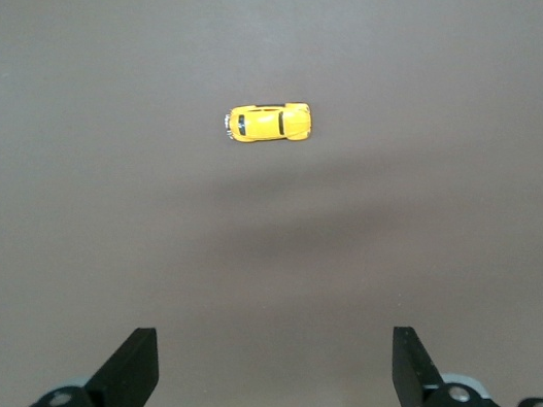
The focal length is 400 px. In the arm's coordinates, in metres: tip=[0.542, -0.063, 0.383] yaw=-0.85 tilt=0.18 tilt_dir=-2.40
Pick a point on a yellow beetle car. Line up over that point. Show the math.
Yellow beetle car: pixel (251, 123)
Going straight down, the gripper lands at: (292, 154)
Error right in the picture ≈ -0.049 m
Error up in the picture ≈ 0.047 m
Picture right, in the arm's axes = (cos(yaw), sin(yaw)) = (cos(-0.85), sin(-0.85)) = (0.660, -0.751)
Picture up, in the arm's axes = (-sin(yaw), cos(yaw)) = (0.751, 0.660)
Move = error right · picture right + error up · picture up = -0.049 · (0.660, -0.751) + 0.047 · (0.751, 0.660) = (0.003, 0.068) m
Target = tip + move = (0.542, -0.063) + (0.003, 0.068) = (0.545, 0.005) m
Distance to move = √(0.003² + 0.068²) = 0.068 m
Lined up before moving (within 0.02 m)? 0.068 ≥ 0.02, so no
